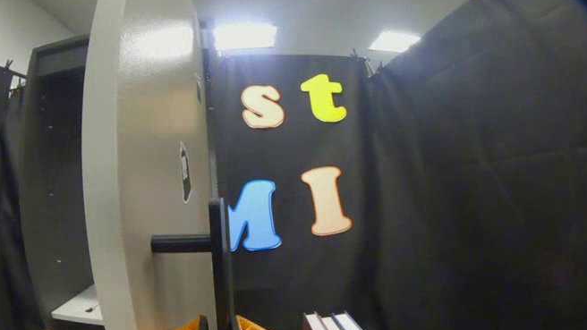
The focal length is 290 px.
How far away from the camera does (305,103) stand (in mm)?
1363

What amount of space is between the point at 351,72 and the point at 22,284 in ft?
6.224

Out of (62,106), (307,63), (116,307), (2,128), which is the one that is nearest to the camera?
(116,307)

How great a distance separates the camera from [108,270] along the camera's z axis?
89 millimetres

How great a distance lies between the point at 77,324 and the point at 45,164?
419mm

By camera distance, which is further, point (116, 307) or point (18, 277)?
point (18, 277)

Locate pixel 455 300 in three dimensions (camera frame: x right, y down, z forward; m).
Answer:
(0.581, 0.471, 0.769)

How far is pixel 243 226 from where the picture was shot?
3.785 feet

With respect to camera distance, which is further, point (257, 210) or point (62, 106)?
point (257, 210)

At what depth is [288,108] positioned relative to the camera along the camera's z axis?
133.8 centimetres

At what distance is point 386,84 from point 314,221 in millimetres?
794

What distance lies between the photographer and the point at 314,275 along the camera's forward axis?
114.0 centimetres

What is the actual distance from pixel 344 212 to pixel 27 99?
1176 millimetres

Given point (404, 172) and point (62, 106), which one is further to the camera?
point (404, 172)

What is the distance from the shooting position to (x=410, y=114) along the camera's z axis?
1143 mm

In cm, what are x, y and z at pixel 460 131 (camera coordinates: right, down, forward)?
(57.5, -14.1, 87.4)

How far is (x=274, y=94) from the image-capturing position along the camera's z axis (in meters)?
1.344

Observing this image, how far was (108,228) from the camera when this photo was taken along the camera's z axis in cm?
9.1

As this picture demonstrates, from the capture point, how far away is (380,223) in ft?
3.959

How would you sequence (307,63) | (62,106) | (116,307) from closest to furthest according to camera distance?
(116,307) → (62,106) → (307,63)

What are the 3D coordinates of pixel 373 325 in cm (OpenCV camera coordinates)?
(40.7, 78.3, 108.7)

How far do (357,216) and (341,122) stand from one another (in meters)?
0.497

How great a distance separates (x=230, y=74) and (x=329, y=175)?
71.4 cm
